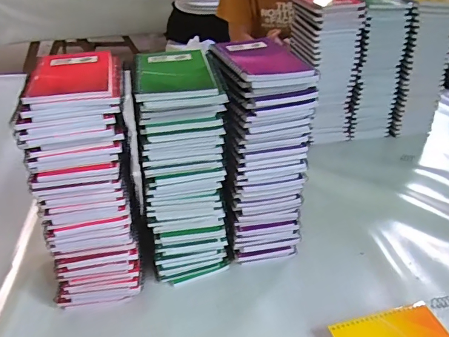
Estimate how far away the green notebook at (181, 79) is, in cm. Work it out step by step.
Opposite edges: (134, 86), (215, 78)
True size ≈ 8.9 cm
Apparent size = √((215 - 134)² + (86 - 78)²) = 81 px
Focal length ≈ 420 px
Distance from the camera = focal length × true size / apparent size = 420 × 8.9 / 81 = 46.1 cm
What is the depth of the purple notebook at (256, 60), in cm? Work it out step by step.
Opposite edges: (210, 47), (315, 72)
True size ≈ 12.8 cm
Apparent size = √((315 - 210)² + (72 - 47)²) = 108 px
Distance from the camera = focal length × true size / apparent size = 420 × 12.8 / 108 = 49.8 cm
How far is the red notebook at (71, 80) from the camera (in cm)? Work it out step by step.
Opposite edges: (26, 84), (119, 77)
True size ≈ 10.0 cm
Apparent size = √((119 - 26)² + (84 - 77)²) = 93 px
Distance from the camera = focal length × true size / apparent size = 420 × 10.0 / 93 = 45.2 cm
